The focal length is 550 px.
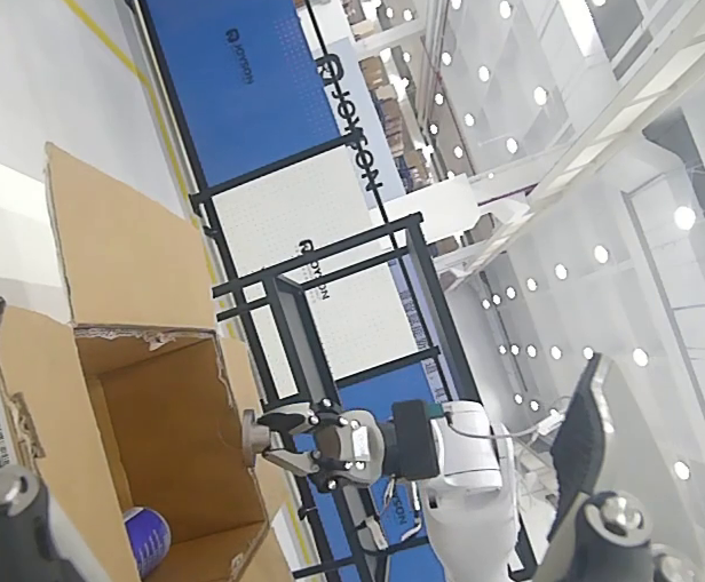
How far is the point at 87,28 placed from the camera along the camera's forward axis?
9.180 ft

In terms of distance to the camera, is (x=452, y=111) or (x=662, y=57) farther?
(x=452, y=111)

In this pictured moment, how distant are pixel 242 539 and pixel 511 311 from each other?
243.61 inches

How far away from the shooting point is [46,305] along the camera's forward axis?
22.88 inches

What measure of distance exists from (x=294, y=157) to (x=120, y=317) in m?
3.184

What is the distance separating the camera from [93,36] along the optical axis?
2.815m

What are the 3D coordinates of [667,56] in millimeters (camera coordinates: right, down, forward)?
(2384, -1771, 4326)

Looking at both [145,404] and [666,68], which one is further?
[666,68]

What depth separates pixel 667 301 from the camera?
208.97 inches

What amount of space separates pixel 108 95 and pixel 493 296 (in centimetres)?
478.5

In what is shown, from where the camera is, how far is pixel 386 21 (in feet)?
18.930

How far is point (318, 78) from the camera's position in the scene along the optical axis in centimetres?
350.6

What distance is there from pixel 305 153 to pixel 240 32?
0.896 metres

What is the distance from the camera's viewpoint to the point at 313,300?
3.458m

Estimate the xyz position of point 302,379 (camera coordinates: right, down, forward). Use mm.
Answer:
(-108, 191, 1178)

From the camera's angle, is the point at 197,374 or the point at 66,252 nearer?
the point at 66,252

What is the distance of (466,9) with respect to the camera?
18.437 feet

